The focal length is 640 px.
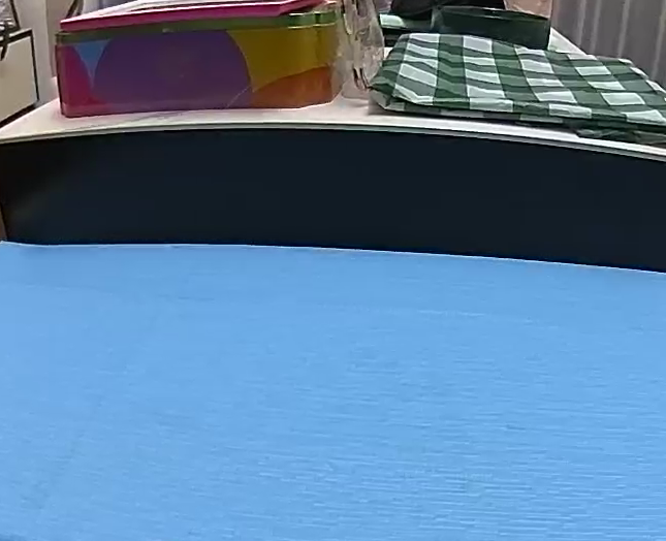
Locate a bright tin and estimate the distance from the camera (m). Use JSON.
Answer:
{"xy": [198, 59], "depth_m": 0.474}

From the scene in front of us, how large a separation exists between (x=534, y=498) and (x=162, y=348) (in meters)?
0.236

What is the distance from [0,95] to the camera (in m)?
1.610

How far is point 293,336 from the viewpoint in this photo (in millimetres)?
390

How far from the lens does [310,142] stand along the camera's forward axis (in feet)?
1.490

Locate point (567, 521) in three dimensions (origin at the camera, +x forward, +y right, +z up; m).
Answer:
(0.255, 0.104, -0.112)

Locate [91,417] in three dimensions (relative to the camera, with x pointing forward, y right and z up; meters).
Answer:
(0.329, -0.136, -0.076)

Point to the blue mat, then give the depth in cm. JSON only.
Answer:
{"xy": [343, 441], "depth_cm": 30.9}

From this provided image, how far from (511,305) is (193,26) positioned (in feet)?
1.040

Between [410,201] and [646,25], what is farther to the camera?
[646,25]

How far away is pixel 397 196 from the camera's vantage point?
46.2 centimetres

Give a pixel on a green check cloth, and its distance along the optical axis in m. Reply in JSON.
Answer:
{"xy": [529, 85], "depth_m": 0.531}

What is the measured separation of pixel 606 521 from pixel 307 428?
0.508 feet

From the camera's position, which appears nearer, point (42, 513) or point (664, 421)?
point (42, 513)

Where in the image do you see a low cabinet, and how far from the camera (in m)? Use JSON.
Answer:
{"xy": [343, 183], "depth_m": 0.464}

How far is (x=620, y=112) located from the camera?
0.436m

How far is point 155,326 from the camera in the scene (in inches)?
15.94

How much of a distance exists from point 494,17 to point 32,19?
5.301ft

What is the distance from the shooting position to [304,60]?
1.537 feet

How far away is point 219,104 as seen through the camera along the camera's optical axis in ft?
1.605
